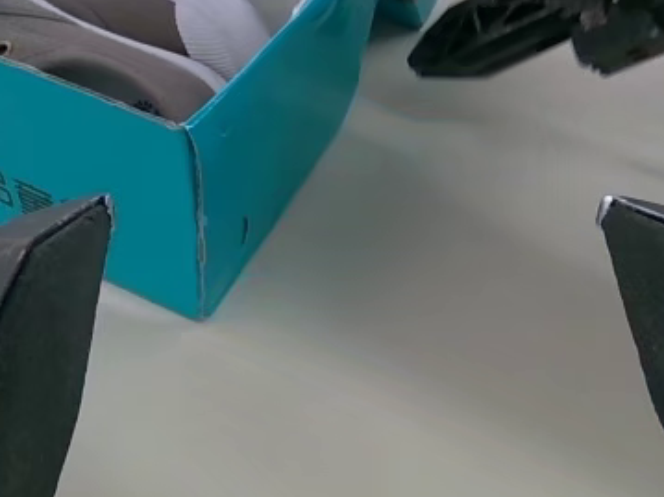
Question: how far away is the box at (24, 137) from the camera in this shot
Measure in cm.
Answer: 22.8 centimeters.

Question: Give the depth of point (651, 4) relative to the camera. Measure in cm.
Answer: 26.2 centimeters.

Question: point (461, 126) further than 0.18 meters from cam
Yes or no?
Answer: Yes.

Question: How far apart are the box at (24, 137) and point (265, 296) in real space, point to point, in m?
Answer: 0.098 meters.

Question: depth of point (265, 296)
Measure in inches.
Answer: 10.4 inches.

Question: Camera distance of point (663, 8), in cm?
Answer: 26.2 centimeters.

